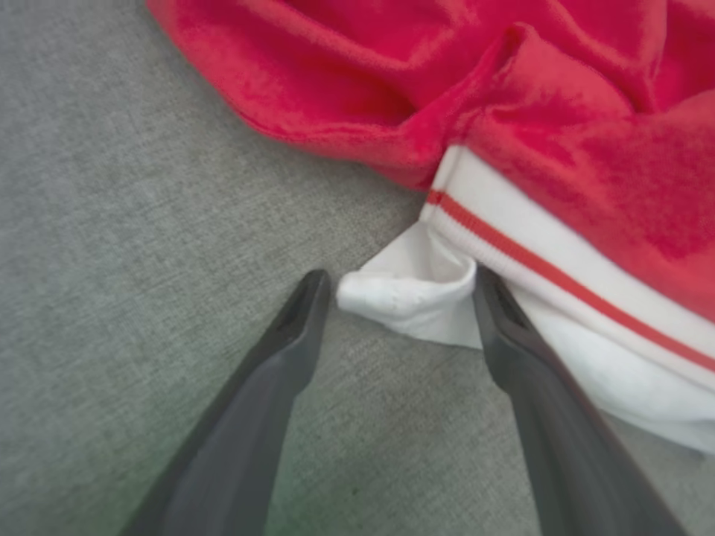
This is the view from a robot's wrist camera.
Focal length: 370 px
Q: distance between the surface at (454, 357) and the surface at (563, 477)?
48 mm

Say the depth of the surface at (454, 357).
102 mm

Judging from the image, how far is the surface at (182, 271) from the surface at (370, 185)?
54 mm

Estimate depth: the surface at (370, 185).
103 mm

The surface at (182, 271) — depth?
93 mm

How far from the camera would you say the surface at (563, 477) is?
55 mm

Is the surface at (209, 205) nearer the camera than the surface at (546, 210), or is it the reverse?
the surface at (546, 210)

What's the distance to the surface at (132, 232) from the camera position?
92 mm

